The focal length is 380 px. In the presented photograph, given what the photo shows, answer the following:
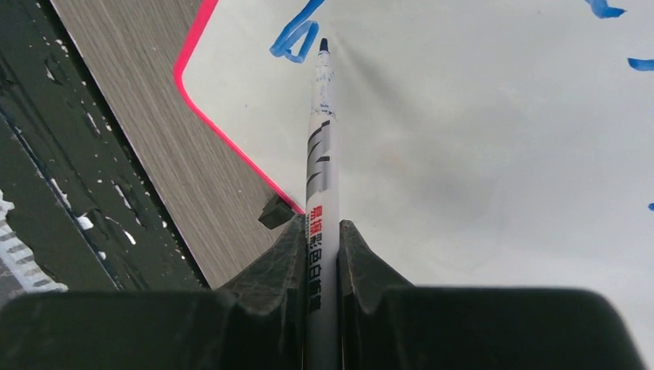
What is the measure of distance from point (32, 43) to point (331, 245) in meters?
0.265

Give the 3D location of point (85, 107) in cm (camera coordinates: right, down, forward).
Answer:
(-16.8, -5.4, 26.2)

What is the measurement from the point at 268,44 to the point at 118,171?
17.5 cm

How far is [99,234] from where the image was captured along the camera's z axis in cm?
29.2

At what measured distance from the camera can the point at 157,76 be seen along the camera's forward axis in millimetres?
260

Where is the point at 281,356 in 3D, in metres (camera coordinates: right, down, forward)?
(-0.007, 0.028, 0.062)

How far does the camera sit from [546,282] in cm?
18.8

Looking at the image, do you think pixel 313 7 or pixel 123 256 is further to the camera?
pixel 123 256

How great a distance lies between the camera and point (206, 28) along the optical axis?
183 millimetres

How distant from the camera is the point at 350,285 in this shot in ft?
0.269

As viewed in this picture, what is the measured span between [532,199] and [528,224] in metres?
0.017

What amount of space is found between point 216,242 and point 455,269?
182 mm

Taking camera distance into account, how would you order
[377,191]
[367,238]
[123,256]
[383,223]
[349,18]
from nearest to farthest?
1. [349,18]
2. [377,191]
3. [383,223]
4. [367,238]
5. [123,256]

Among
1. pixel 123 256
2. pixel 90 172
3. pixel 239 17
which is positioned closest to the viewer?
pixel 239 17

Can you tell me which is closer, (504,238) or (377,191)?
(504,238)

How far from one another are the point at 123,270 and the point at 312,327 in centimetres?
26.5

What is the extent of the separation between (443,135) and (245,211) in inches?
7.25

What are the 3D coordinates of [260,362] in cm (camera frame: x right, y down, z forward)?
(-1.0, 2.7, 5.7)

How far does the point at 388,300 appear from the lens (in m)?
0.039

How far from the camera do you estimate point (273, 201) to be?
0.277 m

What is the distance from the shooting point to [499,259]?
196mm

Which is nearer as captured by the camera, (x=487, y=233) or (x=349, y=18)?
(x=349, y=18)

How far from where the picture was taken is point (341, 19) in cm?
14.1
